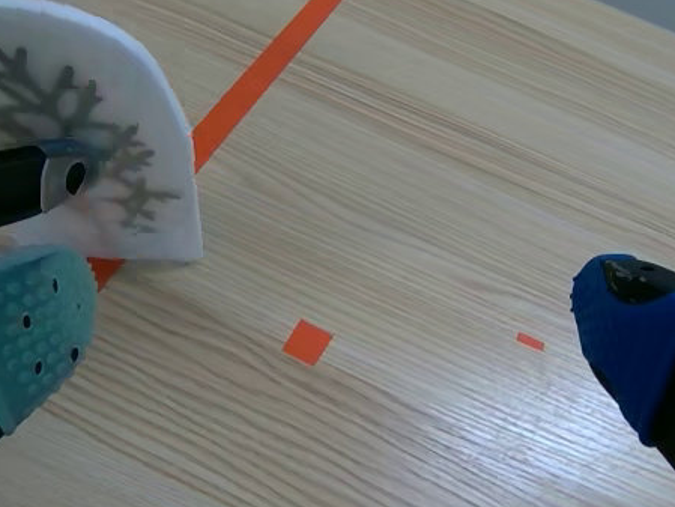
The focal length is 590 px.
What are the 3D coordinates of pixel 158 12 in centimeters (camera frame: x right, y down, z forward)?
(-12.3, -16.7, 41.7)

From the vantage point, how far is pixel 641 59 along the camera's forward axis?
1.479ft

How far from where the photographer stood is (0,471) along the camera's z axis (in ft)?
0.87

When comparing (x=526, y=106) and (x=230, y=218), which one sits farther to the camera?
(x=526, y=106)

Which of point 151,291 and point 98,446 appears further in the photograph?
point 151,291

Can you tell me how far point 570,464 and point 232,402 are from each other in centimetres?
17.2

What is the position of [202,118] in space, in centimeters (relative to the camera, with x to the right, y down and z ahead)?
(-8.4, -8.4, 37.4)

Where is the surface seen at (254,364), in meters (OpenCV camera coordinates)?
(-0.041, 0.056, 0.298)

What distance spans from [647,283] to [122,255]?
27.4cm

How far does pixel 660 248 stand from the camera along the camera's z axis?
14.17 inches

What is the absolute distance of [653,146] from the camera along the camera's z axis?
0.40 m

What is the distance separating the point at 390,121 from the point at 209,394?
20.9cm

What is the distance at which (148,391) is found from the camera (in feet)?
0.94

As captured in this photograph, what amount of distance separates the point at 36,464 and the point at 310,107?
25.1cm

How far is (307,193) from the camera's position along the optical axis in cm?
35.4

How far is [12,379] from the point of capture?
9.2 cm

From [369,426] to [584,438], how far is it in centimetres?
11.3

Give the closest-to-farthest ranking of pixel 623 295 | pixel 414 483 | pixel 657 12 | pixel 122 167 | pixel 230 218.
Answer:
pixel 623 295 → pixel 122 167 → pixel 414 483 → pixel 230 218 → pixel 657 12

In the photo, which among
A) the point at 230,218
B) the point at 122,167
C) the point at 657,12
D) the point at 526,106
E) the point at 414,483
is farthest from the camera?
the point at 657,12

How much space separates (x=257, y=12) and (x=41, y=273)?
376 millimetres

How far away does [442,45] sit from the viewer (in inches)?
17.04

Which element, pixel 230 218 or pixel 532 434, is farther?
pixel 230 218

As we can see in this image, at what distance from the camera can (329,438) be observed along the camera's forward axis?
284 millimetres
